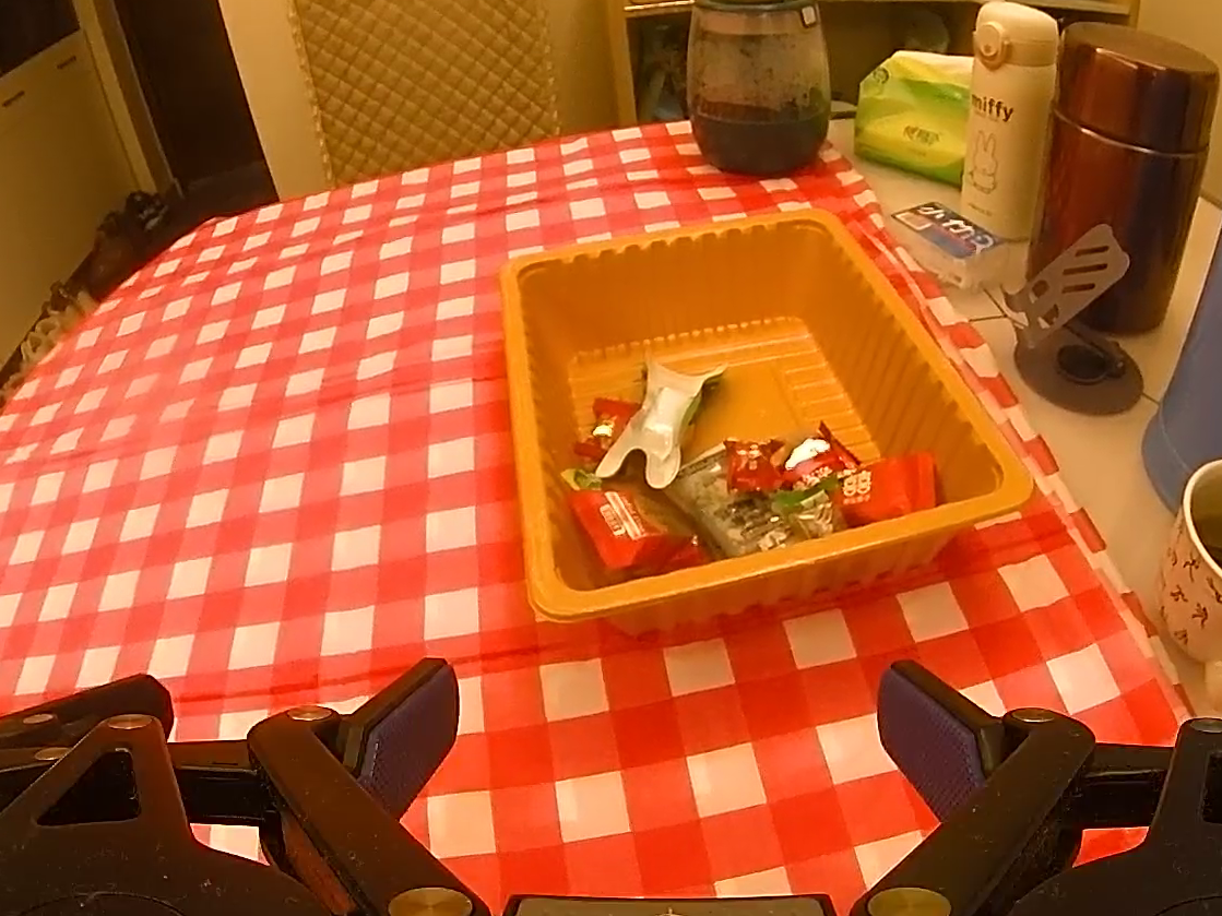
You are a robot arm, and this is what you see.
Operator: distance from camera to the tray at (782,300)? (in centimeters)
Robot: 52.4 centimeters.
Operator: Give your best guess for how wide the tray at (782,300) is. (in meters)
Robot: 0.215 meters wide.
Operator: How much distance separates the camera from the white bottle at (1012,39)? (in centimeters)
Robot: The white bottle at (1012,39) sits about 47.9 centimeters away.
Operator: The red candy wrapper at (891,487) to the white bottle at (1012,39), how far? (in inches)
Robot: It comes to 14.1 inches.
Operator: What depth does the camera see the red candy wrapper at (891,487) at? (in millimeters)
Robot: It's 375 millimeters away.
